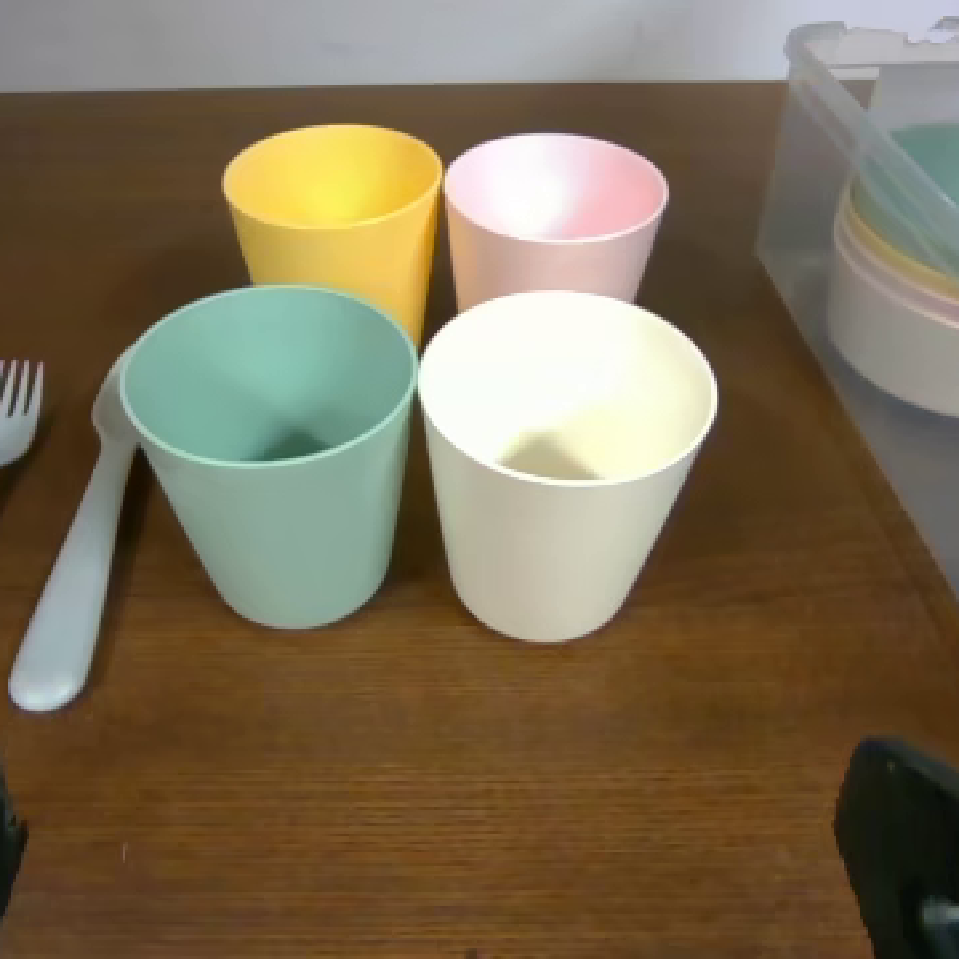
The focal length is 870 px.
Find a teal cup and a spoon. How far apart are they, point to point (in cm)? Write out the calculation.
Teal cup: at (270, 371), depth ≈ 27.0 cm
Spoon: at (51, 664), depth ≈ 25.4 cm
Gap across the image ≈ 10.8 cm
Depth gap = 27.0 − 25.4 = 1.6 cm
Straight-line distance = √(gap across the image² + depth gap²) = √(10.8² + 1.6²) = 10.9 cm
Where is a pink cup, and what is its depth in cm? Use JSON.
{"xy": [555, 195], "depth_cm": 33.2}
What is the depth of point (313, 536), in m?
0.229
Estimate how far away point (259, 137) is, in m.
0.518
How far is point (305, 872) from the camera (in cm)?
22.1
